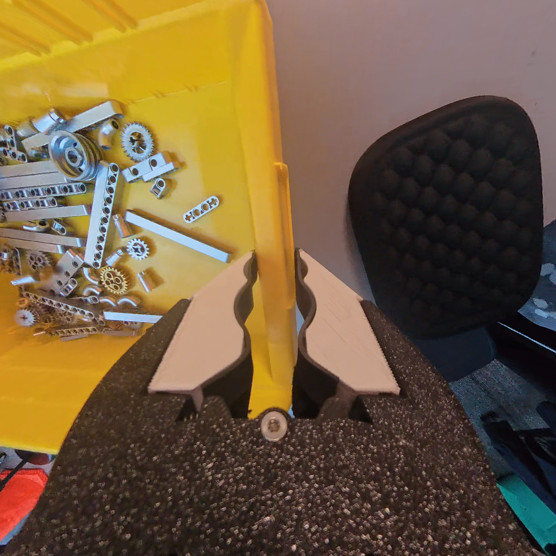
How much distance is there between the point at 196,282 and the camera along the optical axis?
0.673ft

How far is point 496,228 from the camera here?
17.4 centimetres

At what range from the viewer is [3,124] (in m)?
0.175

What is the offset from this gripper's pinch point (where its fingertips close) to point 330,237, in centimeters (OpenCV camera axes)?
(4.6, -2.1, 5.1)

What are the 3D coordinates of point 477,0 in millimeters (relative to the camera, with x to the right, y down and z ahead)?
(124, -173, 145)

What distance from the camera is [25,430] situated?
156 mm

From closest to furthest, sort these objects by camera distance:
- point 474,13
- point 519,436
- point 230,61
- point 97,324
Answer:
point 230,61, point 474,13, point 97,324, point 519,436

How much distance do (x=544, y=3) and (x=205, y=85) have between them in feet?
0.705

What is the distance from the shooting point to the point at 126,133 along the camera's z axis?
0.538 ft

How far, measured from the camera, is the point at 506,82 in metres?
0.159

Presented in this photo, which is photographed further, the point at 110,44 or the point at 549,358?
the point at 549,358

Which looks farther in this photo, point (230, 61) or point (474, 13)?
point (474, 13)

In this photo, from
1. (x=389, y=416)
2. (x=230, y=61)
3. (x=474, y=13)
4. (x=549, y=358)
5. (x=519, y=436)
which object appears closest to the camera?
(x=389, y=416)

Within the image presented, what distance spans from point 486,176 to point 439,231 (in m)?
0.044

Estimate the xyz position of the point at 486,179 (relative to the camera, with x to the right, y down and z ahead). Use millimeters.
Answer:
(146, -69, 163)

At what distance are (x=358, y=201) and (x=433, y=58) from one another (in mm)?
101

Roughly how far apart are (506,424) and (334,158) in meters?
1.381

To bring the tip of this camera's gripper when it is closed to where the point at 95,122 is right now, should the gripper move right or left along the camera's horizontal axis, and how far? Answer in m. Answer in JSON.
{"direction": "left", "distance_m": 0.125}

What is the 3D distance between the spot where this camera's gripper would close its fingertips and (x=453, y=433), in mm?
118

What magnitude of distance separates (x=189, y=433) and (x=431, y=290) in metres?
0.207

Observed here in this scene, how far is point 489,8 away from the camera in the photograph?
0.480ft

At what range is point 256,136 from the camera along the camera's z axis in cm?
11.1

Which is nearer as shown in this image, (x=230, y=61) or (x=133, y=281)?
(x=230, y=61)

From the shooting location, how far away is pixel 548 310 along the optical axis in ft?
0.851

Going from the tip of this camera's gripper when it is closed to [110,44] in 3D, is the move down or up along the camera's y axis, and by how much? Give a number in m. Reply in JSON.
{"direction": "up", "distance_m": 0.098}

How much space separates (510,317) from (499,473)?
64.65 inches

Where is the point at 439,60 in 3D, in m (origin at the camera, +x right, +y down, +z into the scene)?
(0.109, -0.146, 0.157)
